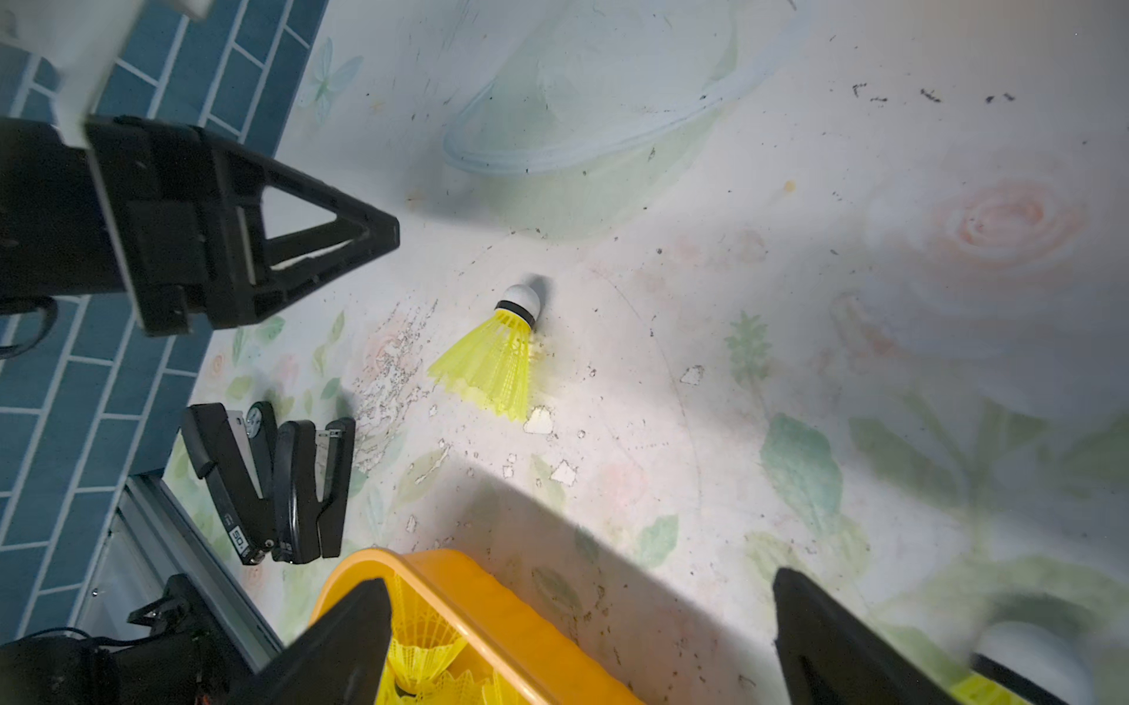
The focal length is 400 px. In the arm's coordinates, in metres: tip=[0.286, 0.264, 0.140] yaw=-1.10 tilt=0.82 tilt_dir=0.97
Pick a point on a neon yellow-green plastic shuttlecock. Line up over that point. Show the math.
Neon yellow-green plastic shuttlecock: at (425, 647)
Going straight down, the gripper lands at: (685, 525)
Error right in the picture ≈ -0.128 m
Error up in the picture ≈ -0.060 m
Picture right, in the arm's axes = (cos(yaw), sin(yaw)) = (cos(-1.10), sin(-1.10)) = (0.454, -0.891)
Picture up, in the arm's axes = (-sin(yaw), cos(yaw)) = (0.891, 0.454)
Move = error right * picture right + error up * picture up = -0.128 * (0.454, -0.891) + (-0.060) * (0.891, 0.454) = (-0.112, 0.087) m
Goal = tip + move = (0.286, 0.264) + (-0.112, 0.087) = (0.174, 0.351) m
Distance to move = sqrt((-0.112)^2 + 0.087^2) = 0.142 m
Lined up already (within 0.02 m)? 0.142 >= 0.02, so no
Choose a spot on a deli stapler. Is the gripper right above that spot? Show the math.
Deli stapler: at (256, 461)
Going straight down, the gripper lands at: (685, 525)
Error right in the picture ≈ -0.403 m
Error up in the picture ≈ 0.029 m
Picture right, in the arm's axes = (cos(yaw), sin(yaw)) = (cos(-1.10), sin(-1.10)) = (0.454, -0.891)
Picture up, in the arm's axes = (-sin(yaw), cos(yaw)) = (0.891, 0.454)
Move = error right * picture right + error up * picture up = -0.403 * (0.454, -0.891) + 0.029 * (0.891, 0.454) = (-0.157, 0.372) m
Goal = tip + move = (0.286, 0.264) + (-0.157, 0.372) = (0.129, 0.636) m
Distance to move = sqrt((-0.157)^2 + 0.372^2) = 0.404 m
Lined up (within 0.02 m)? 0.404 >= 0.02, so no
